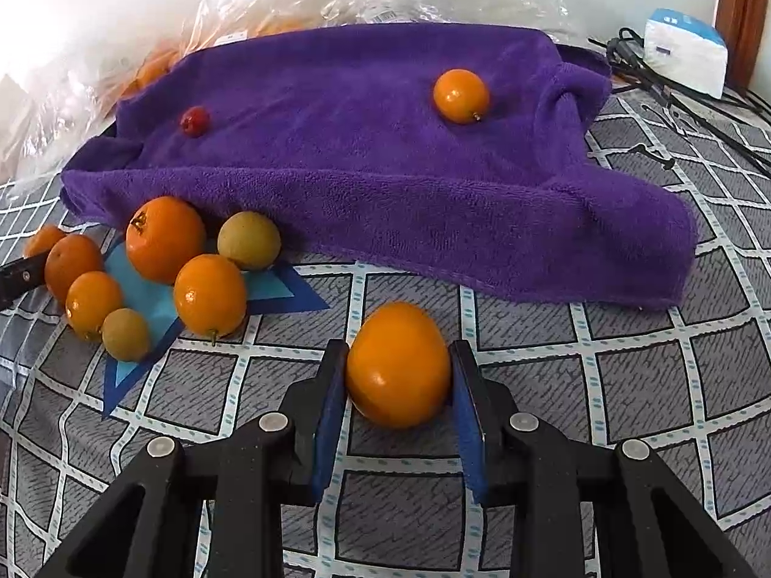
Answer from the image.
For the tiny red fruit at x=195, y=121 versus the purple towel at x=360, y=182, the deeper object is the tiny red fruit.
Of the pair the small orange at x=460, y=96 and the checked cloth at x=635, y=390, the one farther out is the small orange.
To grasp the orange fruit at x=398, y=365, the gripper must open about 2.9 cm.
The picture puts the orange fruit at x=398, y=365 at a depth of 9.7 cm.
